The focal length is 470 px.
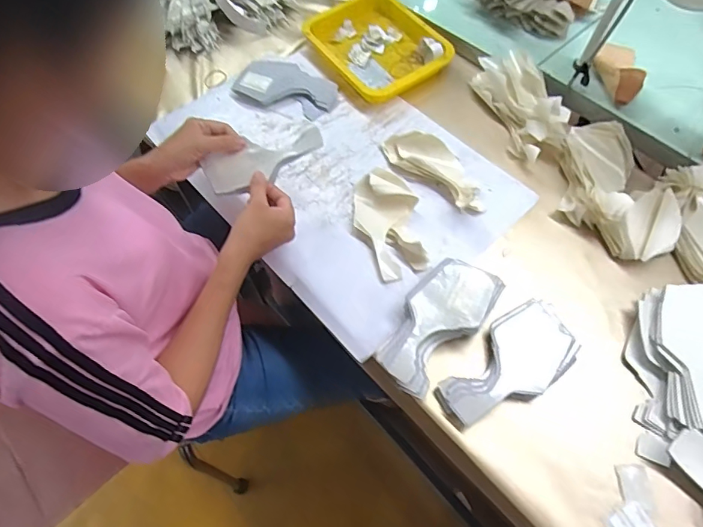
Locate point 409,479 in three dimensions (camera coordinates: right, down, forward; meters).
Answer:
(0.150, 0.561, 1.216)

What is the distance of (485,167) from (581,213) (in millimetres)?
160

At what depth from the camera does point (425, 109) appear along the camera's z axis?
848 millimetres

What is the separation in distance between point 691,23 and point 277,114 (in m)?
0.71

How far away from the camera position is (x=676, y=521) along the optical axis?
536mm

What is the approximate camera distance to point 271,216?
0.62 meters

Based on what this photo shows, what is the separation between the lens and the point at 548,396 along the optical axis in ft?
2.02

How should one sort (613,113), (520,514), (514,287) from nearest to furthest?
(520,514) → (514,287) → (613,113)

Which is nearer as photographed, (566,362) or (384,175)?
(566,362)

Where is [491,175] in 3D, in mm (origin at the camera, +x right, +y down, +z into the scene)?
(226, -142, 764)

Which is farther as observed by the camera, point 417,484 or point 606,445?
point 417,484

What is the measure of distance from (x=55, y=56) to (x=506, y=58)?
2.303 ft

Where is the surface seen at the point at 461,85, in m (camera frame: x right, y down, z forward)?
(0.198, -0.323, 0.855)

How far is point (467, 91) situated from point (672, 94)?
35.0 centimetres

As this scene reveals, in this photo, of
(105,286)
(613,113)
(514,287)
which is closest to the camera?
(105,286)

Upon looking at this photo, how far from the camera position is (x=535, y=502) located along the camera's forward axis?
564 millimetres

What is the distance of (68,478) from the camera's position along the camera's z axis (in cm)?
134.3

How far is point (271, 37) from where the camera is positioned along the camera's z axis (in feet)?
3.14

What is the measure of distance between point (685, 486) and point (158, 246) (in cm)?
65.9

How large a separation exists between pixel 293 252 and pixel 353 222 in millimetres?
104

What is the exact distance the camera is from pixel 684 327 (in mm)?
603

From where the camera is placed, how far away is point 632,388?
1.994ft

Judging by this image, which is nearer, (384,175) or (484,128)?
(384,175)
